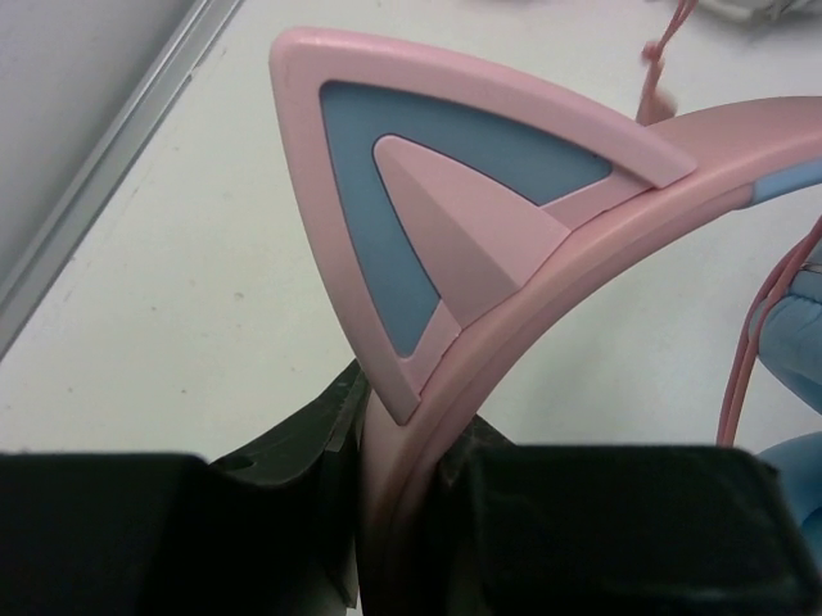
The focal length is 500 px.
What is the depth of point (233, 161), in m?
0.465
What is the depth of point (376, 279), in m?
0.064
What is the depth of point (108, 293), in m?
0.461
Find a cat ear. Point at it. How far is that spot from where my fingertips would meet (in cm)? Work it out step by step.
Where the fingertips would meet: pixel (389, 366), depth ~ 14.9 cm
Cat ear: pixel (446, 167), depth ~ 5.8 cm
Ahead = object depth - fingertip depth = 5.8 - 14.9 = -9.1 cm
Right of the fingertips ~ 1.0 cm
Down from the fingertips ~ -3.3 cm
Straight-line distance = sqrt(ahead**2 + right**2 + down**2) = sqrt((-9.1)**2 + 1.0**2 + (-3.3)**2) = 9.7 cm
